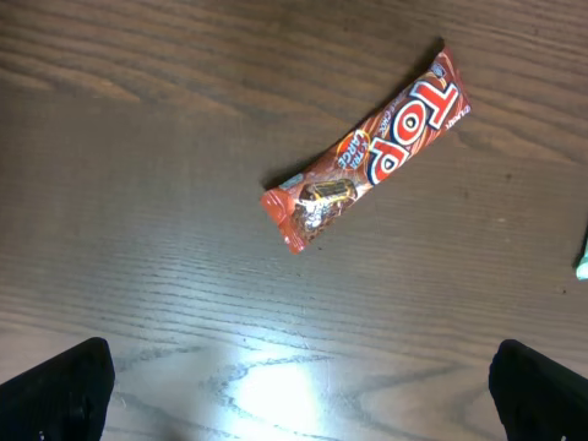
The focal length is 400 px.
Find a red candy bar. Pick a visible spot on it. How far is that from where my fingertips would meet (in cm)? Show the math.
Where the fingertips would meet: pixel (295, 362), depth ≈ 9.5 cm
Red candy bar: pixel (316, 195), depth ≈ 28.2 cm
Ahead = object depth − fingertip depth = 28.2 − 9.5 = 18.7 cm
Right of the fingertips ≈ 1.3 cm
Down from the fingertips ≈ -5.2 cm
Total distance = √(ahead² + right² + down²) = √(18.7² + 1.3² + (-5.2)²) = 19.5 cm
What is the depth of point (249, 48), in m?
0.29
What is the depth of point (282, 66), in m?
0.29
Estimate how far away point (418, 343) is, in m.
0.33
